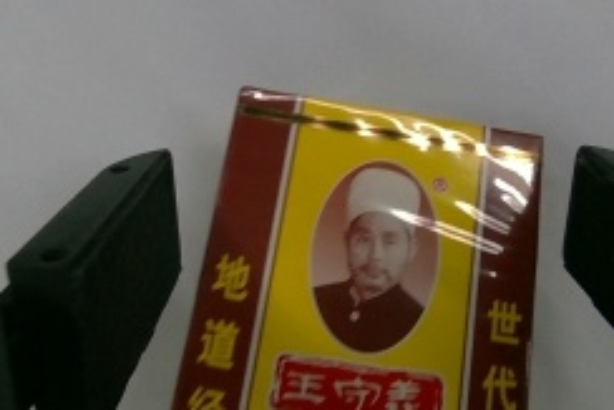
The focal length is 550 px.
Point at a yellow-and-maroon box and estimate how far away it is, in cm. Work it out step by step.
Pixel: (358, 340)
Edges: (205, 263), (532, 285)
Apparent size = sqrt((532 - 205)**2 + (285 - 263)**2) = 328 px
Actual size ~ 5.8 cm
Distance = focal length * actual size / apparent size = 550 * 5.8 / 328 = 9.7 cm
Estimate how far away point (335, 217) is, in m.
0.099
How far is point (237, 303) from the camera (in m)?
0.094
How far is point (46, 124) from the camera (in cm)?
12.8
